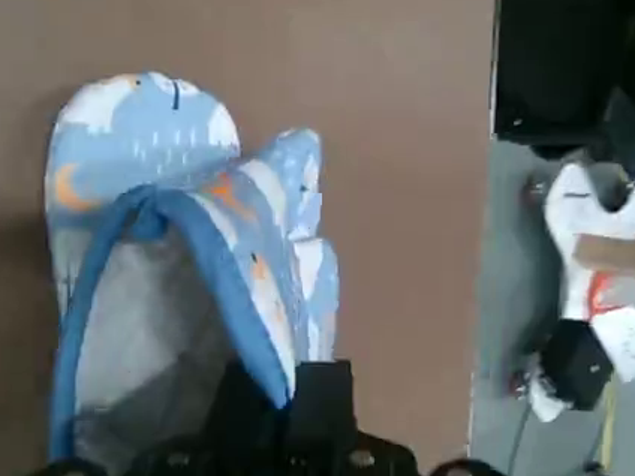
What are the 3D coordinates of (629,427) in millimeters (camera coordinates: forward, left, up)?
(2563, -1382, -839)

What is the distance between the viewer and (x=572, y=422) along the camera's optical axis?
2.245m

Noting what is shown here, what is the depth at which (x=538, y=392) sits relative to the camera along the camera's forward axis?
6.126ft

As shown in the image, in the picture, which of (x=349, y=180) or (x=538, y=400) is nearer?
(x=349, y=180)

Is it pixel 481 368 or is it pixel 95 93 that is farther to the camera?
pixel 481 368

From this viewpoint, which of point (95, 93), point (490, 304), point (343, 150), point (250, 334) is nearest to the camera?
point (250, 334)

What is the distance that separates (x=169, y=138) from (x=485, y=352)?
5.600 ft

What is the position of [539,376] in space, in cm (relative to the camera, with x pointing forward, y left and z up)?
(186.3, -71.4, -44.4)

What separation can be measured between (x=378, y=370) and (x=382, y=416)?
0.137 feet

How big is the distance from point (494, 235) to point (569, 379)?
1.605ft

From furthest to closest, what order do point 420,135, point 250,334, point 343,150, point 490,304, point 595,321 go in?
point 595,321 > point 490,304 > point 420,135 > point 343,150 > point 250,334

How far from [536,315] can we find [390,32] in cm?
176.7

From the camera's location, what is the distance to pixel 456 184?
0.494m

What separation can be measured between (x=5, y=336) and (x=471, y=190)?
1.221ft

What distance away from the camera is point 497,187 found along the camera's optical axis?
1765 mm

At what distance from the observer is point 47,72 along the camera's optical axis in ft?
0.948

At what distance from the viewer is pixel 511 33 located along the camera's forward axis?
0.988 meters

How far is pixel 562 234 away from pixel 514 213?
163 mm

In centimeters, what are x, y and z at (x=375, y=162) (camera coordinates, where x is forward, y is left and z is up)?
(43.3, -4.3, 5.7)

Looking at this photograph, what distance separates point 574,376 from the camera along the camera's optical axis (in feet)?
5.790

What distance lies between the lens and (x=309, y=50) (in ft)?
1.260

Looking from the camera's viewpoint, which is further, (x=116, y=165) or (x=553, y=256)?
(x=553, y=256)

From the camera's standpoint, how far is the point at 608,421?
2.432 m
